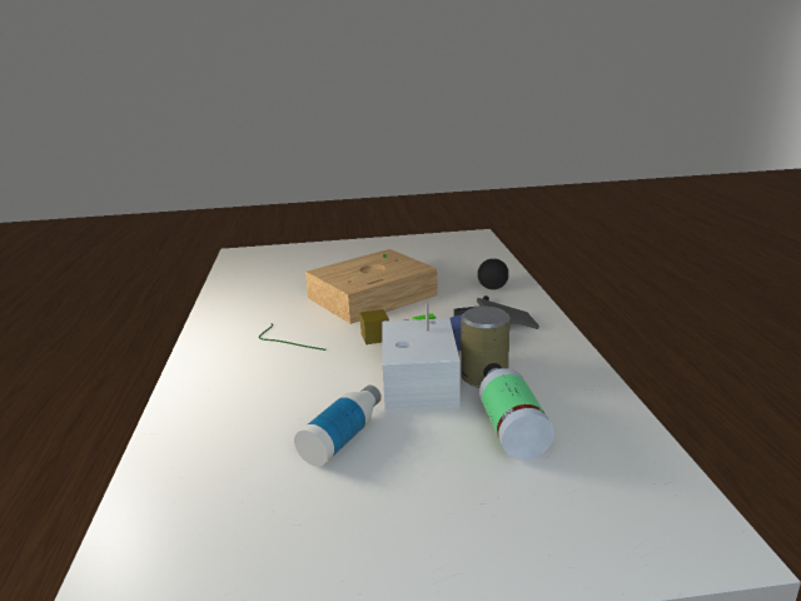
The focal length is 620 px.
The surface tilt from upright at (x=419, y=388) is 0 degrees.
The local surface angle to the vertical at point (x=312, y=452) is 0 degrees.
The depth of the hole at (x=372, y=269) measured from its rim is 0.009 metres.
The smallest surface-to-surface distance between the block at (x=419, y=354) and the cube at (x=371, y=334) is 0.074 metres.
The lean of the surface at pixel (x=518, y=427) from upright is 1 degree.
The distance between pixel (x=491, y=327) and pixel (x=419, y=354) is 0.113 metres.
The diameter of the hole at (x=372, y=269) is 0.055 metres.
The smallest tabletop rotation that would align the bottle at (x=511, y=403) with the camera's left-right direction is 83 degrees.
